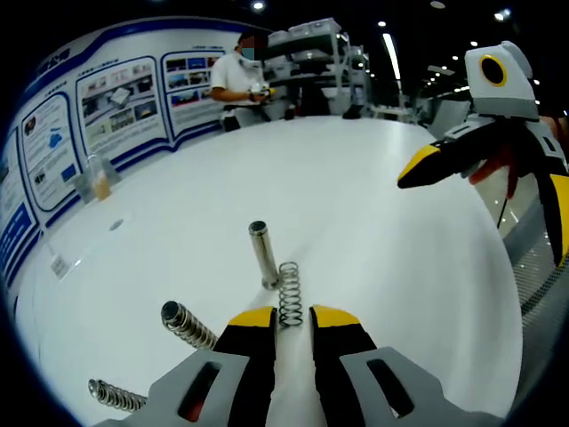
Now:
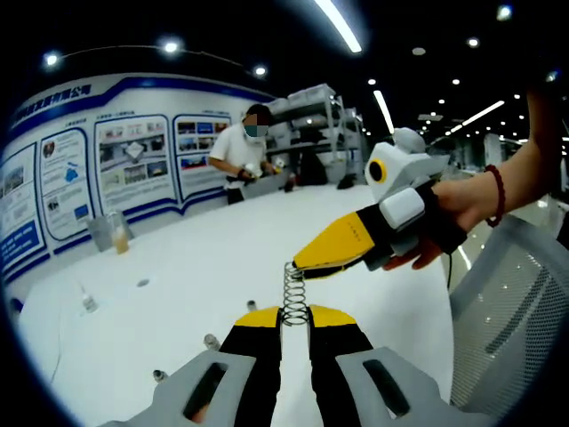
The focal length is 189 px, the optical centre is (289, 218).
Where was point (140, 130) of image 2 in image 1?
[126, 75]
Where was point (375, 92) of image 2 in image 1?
[384, 35]
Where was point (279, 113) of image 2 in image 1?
[279, 44]
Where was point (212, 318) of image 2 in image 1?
[194, 263]
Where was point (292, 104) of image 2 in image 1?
[294, 36]
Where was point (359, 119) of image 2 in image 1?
[366, 58]
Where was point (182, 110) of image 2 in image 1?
[171, 49]
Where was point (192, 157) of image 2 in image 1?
[183, 93]
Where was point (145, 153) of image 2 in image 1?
[131, 96]
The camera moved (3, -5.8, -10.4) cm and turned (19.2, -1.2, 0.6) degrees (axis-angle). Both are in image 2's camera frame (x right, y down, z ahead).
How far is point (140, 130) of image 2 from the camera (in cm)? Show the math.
In image 1: (126, 75)
Lens distortion: too large to triangulate
Estimated depth ≈ 143.9 cm
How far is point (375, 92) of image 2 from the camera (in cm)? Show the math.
In image 1: (384, 35)
Lens distortion: too large to triangulate
Estimated depth ≈ 348.5 cm
